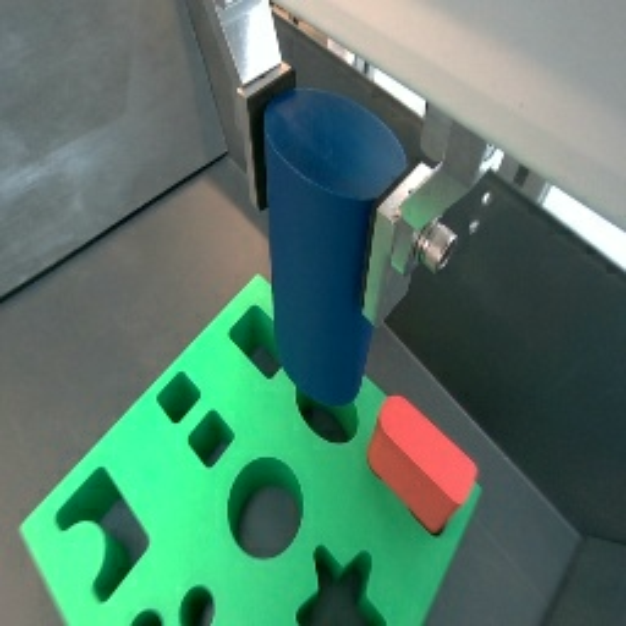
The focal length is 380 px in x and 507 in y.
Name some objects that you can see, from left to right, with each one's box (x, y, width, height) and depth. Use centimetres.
1. green shape sorting board: [22, 276, 457, 350]; 30.1 cm
2. red block: [367, 396, 110, 137]; 22.8 cm

